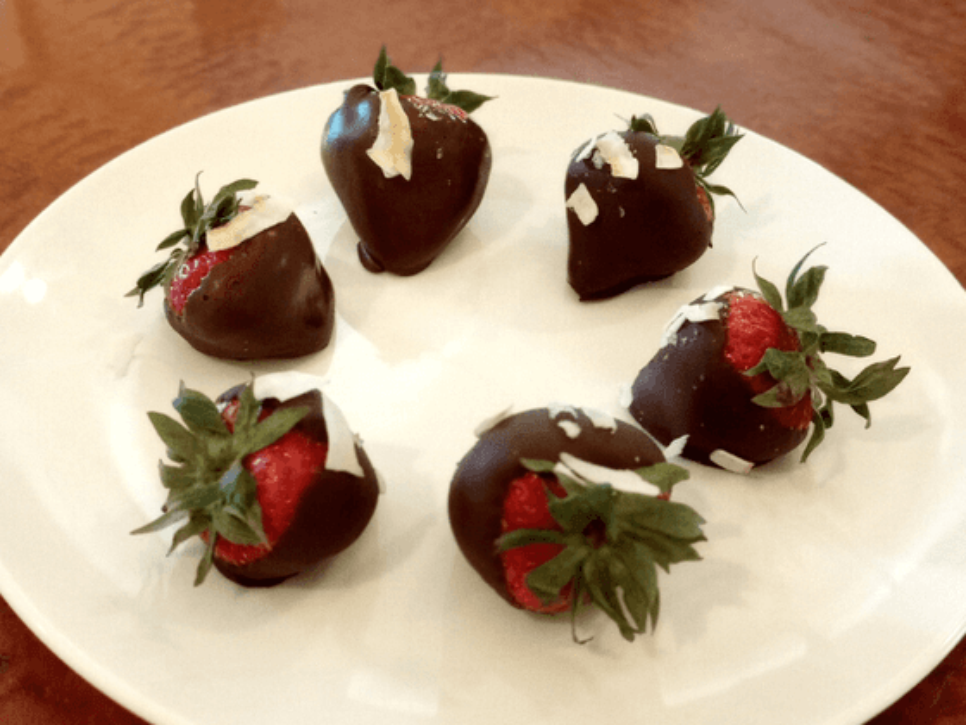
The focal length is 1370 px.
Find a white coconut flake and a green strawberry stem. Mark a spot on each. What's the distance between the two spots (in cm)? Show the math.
White coconut flake: pixel (330, 415), depth: about 24.3 cm
Green strawberry stem: pixel (811, 361), depth: about 26.0 cm
Offset in the image plane: about 9.0 cm
Depth offset = 26.0 - 24.3 = 1.7 cm
Distance = sqrt(offset in the image plane^2 + depth offset^2) = sqrt(9.0^2 + 1.7^2) = 9.2 cm
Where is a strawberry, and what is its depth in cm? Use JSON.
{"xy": [754, 375], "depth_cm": 26.0}
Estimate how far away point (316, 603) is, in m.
0.247
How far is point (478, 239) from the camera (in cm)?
32.8
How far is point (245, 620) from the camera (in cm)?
24.3
